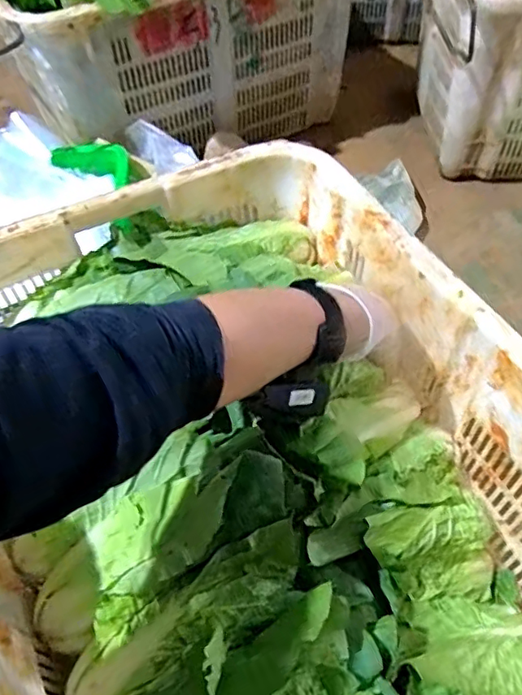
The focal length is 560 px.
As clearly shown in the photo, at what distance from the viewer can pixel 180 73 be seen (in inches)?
41.89

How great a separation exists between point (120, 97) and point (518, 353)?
86.7 centimetres

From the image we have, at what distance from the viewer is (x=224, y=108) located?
1164mm

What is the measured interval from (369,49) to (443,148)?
2.169 ft

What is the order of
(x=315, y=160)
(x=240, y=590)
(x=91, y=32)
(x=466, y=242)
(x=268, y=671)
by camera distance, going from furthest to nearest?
1. (x=466, y=242)
2. (x=91, y=32)
3. (x=315, y=160)
4. (x=240, y=590)
5. (x=268, y=671)

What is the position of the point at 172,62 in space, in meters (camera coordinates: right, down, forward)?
(-0.155, -0.503, 1.042)

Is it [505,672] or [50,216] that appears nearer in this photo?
[505,672]

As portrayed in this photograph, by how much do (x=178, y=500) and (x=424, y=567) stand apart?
0.240m

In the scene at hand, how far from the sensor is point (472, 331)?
0.501 m

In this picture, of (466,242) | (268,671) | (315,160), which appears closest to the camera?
(268,671)

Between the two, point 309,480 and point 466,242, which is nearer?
point 309,480

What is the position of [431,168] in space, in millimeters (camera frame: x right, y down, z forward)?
(373, -387, 1240)

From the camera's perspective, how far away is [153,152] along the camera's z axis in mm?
1114

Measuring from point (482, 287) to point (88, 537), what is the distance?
813mm

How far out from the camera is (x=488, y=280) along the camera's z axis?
1.007m

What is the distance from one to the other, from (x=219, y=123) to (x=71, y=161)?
328 mm

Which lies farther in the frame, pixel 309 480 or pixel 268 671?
pixel 309 480

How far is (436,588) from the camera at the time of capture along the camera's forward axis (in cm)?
50.8

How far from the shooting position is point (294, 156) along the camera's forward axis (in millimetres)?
653

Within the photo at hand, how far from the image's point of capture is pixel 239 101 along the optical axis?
1171 millimetres

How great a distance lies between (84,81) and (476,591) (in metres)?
0.988

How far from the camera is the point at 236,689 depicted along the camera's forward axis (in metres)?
0.343

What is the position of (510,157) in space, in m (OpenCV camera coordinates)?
(0.503, -0.379, 1.140)
